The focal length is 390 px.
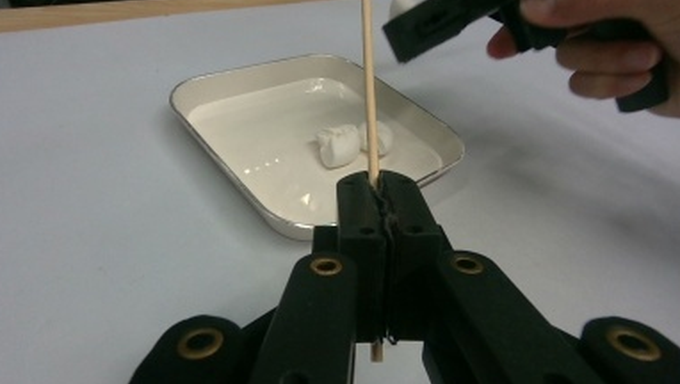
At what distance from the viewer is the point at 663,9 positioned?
176 mm

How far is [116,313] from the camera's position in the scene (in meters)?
0.155

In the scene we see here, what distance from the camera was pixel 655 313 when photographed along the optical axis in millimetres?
205

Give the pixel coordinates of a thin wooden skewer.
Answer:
[369, 86]

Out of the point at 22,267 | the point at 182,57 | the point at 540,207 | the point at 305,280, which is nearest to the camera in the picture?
the point at 305,280

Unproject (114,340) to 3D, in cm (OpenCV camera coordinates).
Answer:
(-8.7, 5.7, 14.7)

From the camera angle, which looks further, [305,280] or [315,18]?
[315,18]

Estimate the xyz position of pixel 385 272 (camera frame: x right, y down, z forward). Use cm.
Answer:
(0.9, 1.7, 8.0)

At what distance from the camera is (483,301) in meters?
0.063

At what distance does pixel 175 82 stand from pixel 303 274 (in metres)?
0.259

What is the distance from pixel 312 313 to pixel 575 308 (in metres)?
0.191

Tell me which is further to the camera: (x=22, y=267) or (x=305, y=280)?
(x=22, y=267)

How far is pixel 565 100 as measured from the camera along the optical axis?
0.379 metres

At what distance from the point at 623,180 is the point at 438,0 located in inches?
8.24

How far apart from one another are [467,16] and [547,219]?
0.135 m

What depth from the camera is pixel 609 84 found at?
0.212 metres

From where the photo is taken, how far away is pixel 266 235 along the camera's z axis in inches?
7.75

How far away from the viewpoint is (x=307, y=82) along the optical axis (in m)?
0.311
